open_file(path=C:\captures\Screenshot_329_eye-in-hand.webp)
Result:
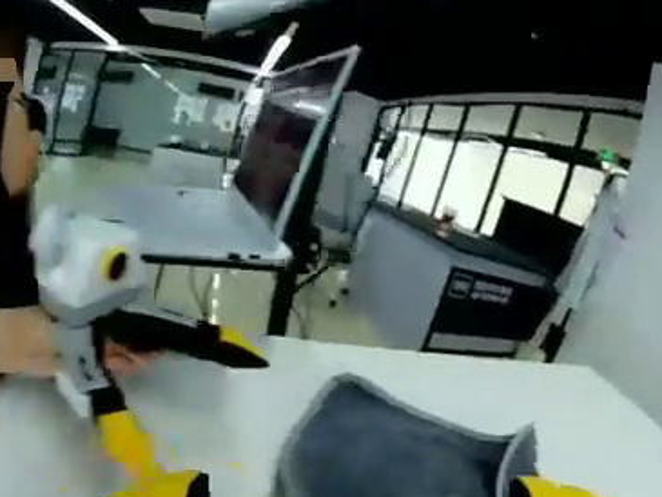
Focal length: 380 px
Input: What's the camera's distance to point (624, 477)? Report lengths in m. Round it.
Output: 0.4 metres.
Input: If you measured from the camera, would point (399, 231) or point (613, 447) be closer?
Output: Point (613, 447).
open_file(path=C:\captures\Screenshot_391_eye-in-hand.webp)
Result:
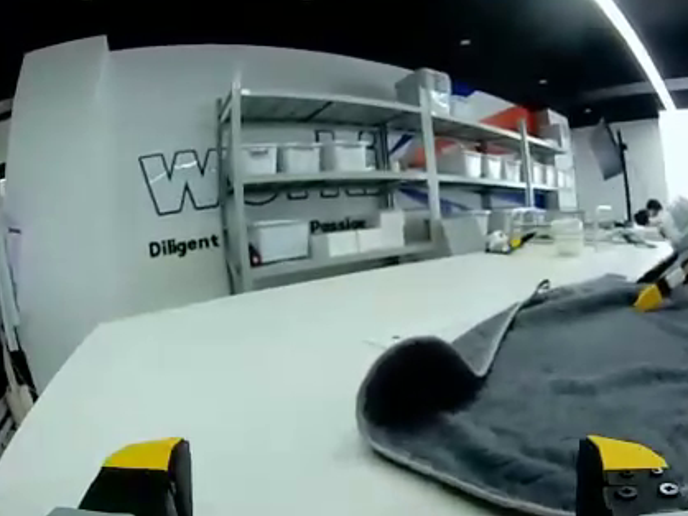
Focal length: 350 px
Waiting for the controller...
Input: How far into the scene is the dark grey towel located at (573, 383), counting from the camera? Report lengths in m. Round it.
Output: 0.2 metres.
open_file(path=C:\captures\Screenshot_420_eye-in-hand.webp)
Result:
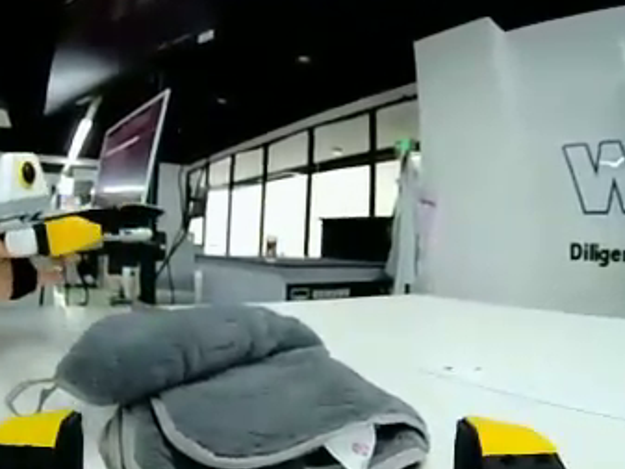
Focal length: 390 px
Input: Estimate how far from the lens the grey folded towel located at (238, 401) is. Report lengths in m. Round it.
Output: 0.2 metres.
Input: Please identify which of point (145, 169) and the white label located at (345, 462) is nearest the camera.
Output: The white label located at (345, 462).
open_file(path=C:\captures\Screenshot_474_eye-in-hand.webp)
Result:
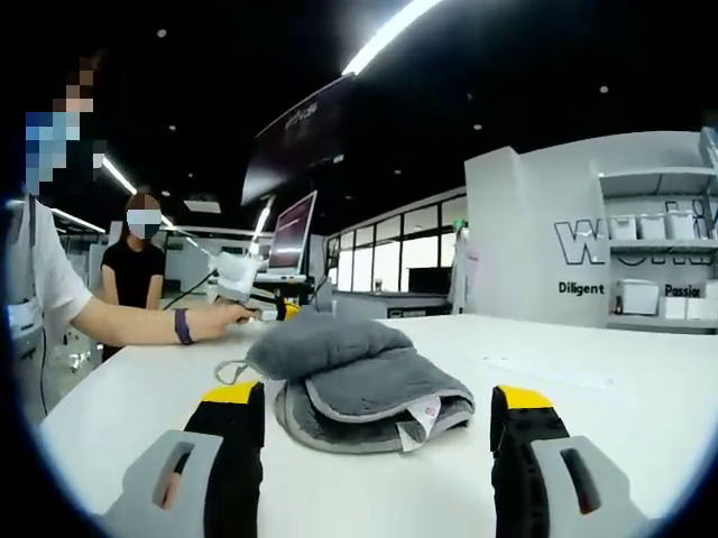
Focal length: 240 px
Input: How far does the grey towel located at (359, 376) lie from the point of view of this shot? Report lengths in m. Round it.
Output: 0.2 metres.
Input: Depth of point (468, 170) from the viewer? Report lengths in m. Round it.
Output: 2.7 metres.
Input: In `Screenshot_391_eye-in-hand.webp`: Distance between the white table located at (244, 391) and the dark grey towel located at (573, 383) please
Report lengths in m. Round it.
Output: 0.3 metres.
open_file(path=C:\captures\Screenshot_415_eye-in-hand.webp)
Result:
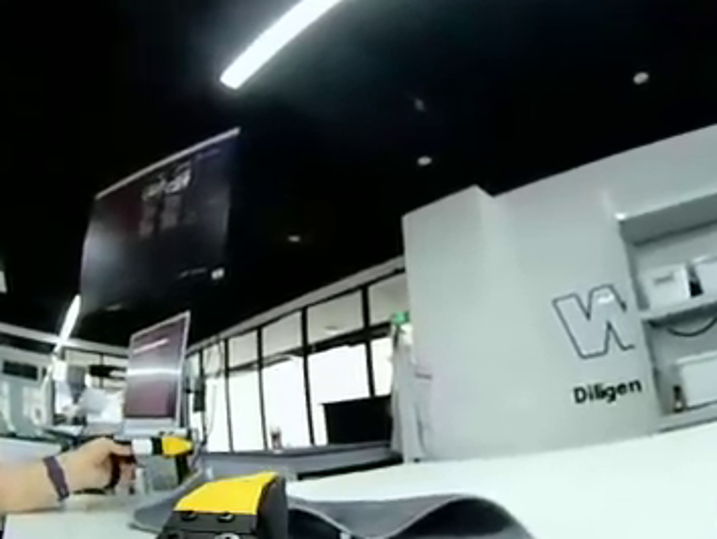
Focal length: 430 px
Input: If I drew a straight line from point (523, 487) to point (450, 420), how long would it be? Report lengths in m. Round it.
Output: 2.5 metres.
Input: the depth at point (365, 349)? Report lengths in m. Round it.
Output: 4.5 metres.
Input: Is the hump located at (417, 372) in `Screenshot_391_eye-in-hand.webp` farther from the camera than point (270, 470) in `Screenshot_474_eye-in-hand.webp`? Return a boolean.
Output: True
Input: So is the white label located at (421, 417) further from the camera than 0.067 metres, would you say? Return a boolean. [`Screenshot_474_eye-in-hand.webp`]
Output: True
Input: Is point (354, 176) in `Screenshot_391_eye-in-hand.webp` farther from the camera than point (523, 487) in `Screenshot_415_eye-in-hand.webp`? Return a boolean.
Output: True
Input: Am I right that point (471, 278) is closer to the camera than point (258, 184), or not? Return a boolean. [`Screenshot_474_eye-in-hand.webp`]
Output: False
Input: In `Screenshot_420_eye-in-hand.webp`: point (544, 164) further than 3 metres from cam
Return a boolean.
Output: False
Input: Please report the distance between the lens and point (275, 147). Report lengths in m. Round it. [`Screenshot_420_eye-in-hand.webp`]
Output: 5.4 metres.
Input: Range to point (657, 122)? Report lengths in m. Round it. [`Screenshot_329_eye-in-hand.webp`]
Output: 1.8 metres.
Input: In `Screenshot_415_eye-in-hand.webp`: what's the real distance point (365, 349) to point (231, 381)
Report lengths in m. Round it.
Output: 2.8 metres.
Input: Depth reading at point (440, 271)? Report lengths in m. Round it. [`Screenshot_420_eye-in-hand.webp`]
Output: 2.7 metres.
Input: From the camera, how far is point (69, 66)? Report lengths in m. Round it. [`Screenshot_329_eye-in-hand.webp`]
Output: 4.6 metres.
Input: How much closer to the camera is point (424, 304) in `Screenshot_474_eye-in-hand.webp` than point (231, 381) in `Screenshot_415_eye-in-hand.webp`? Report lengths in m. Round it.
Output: 3.7 metres.
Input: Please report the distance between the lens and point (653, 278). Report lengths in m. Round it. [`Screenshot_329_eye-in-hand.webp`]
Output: 1.8 metres.
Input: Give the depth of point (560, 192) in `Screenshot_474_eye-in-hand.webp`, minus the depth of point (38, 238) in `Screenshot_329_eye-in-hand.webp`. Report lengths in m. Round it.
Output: 1.7 metres.
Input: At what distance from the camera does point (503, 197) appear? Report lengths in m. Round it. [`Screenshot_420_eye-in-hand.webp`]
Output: 2.5 metres.
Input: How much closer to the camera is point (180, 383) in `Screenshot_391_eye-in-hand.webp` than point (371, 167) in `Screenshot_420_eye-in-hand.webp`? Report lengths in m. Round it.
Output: 3.8 metres.
